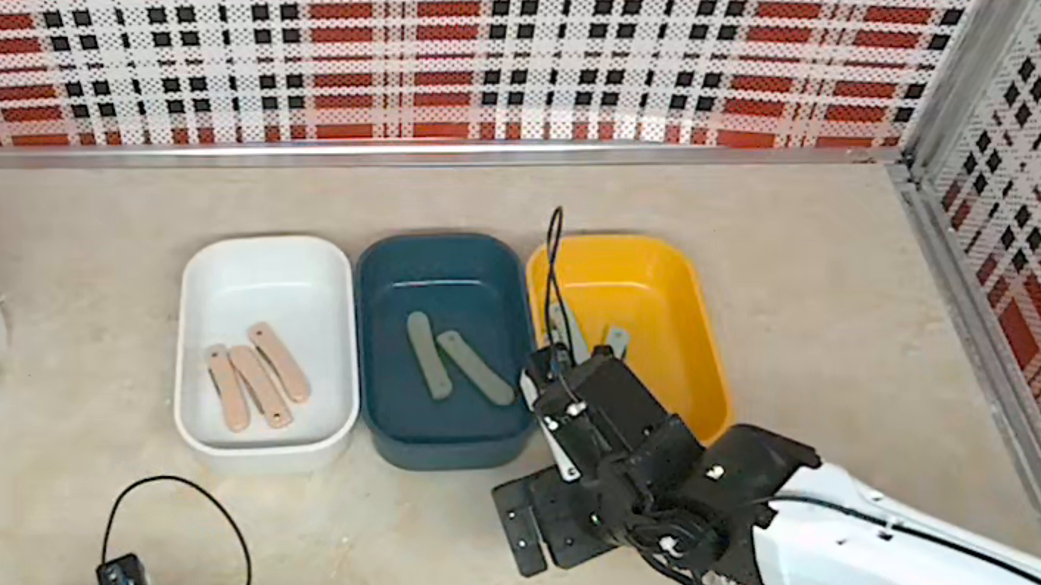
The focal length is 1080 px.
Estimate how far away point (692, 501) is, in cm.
59.0
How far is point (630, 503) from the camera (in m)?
0.66
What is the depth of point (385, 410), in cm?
101.3
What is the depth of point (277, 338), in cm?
107.9
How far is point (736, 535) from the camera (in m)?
0.58
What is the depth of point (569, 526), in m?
0.76
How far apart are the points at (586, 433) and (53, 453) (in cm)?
55.6
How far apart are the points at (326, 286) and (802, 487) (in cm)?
58.1
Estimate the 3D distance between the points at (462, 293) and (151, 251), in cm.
33.9
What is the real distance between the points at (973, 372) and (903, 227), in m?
0.19
